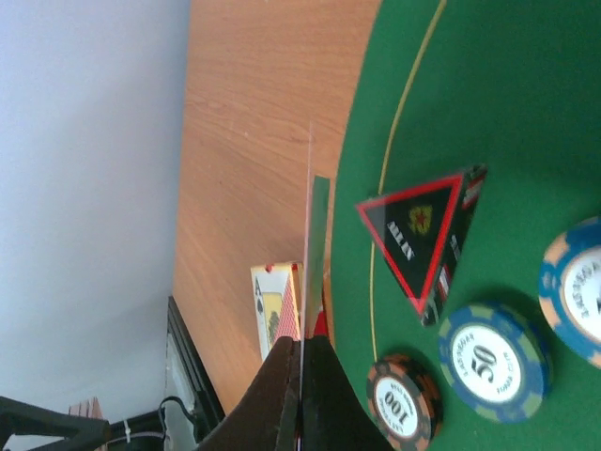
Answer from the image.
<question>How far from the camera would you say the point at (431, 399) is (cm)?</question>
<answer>15.6 cm.</answer>
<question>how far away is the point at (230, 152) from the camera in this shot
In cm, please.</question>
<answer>35.7 cm.</answer>
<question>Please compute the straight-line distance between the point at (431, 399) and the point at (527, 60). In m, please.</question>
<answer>0.135 m.</answer>
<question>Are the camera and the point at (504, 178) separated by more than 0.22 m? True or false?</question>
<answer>False.</answer>
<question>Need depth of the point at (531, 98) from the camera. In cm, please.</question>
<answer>12.0 cm.</answer>
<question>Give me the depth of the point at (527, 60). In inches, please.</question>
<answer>4.8 in.</answer>
